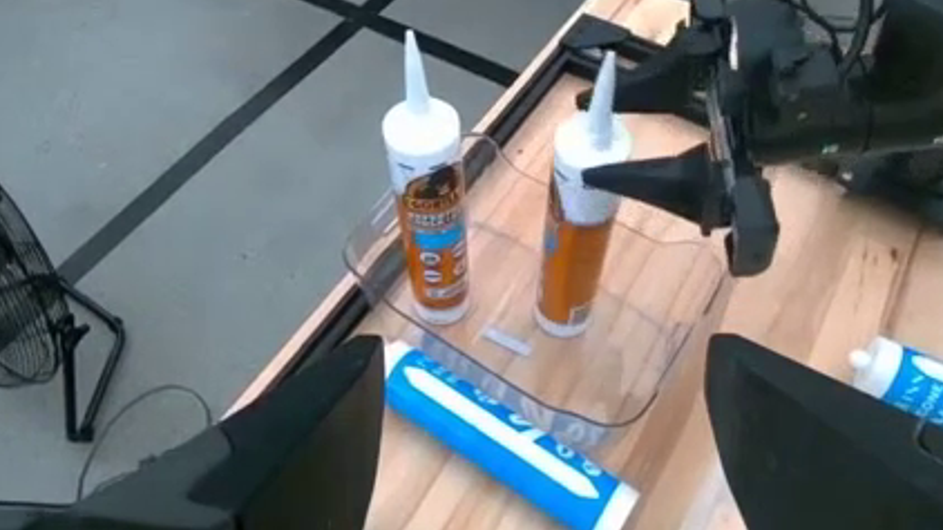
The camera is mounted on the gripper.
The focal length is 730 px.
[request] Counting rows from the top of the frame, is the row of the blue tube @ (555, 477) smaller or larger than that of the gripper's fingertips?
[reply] The row number is larger for the blue tube @ (555, 477).
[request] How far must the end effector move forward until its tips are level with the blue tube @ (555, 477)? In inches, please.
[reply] Estimated 12.7 inches.
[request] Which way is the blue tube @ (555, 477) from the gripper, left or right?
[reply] I'm going with right.
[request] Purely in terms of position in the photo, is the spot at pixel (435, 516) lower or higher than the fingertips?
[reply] The spot at pixel (435, 516) is lower in the photo.
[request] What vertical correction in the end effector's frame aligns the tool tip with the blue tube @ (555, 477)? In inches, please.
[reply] Move the gripper 10.6 inches down.
